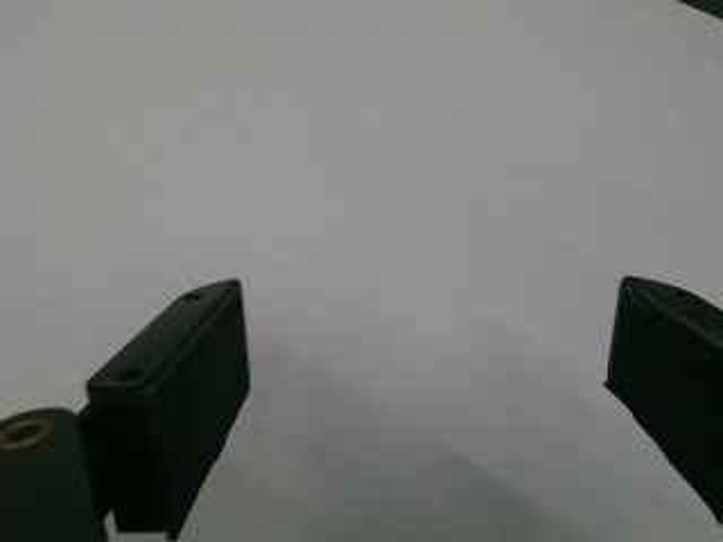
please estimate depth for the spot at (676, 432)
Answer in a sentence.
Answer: The camera is separated from the spot at (676, 432) by 7.6 cm.
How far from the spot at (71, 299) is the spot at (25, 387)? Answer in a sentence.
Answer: The real-world distance between the spot at (25, 387) and the spot at (71, 299) is approximately 2.6 cm.
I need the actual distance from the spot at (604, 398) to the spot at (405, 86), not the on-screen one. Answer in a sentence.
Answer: The spot at (604, 398) and the spot at (405, 86) are 15.8 cm apart.
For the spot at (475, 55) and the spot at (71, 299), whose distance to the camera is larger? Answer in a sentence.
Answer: Between the spot at (475, 55) and the spot at (71, 299), the more distant from the lens is the spot at (475, 55).
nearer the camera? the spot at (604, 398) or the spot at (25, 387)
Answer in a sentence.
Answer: In the depth comparison of the spot at (604, 398) and the spot at (25, 387), the closer one is the spot at (25, 387).
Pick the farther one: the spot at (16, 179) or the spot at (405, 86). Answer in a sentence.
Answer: Comparing the spot at (405, 86) and the spot at (16, 179), the more distant object is the spot at (405, 86).
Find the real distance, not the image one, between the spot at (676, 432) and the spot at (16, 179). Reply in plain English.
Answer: Straight-line distance, the spot at (676, 432) to the spot at (16, 179): 18.6 cm.
